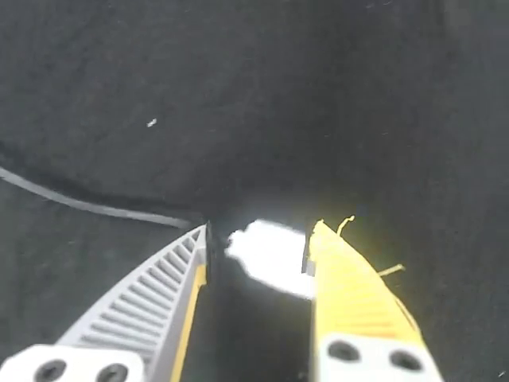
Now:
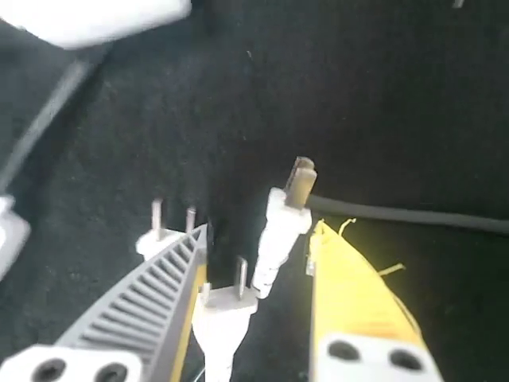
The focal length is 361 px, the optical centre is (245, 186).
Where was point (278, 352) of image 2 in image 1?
out of view
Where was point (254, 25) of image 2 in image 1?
out of view
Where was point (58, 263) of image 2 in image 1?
out of view
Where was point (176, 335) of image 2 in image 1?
on the gripper
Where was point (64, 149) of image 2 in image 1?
out of view
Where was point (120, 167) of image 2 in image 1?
out of view
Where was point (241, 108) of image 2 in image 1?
out of view
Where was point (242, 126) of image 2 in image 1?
out of view
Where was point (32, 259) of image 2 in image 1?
out of view
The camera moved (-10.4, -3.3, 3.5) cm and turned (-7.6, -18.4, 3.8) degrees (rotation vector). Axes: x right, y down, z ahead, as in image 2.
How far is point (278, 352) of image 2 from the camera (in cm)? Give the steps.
Same point in image 1: out of view, so can't triangulate
Depth ~ 13.9 cm
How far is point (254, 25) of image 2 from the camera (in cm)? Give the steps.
Same point in image 1: out of view, so can't triangulate
Depth ~ 13.0 cm
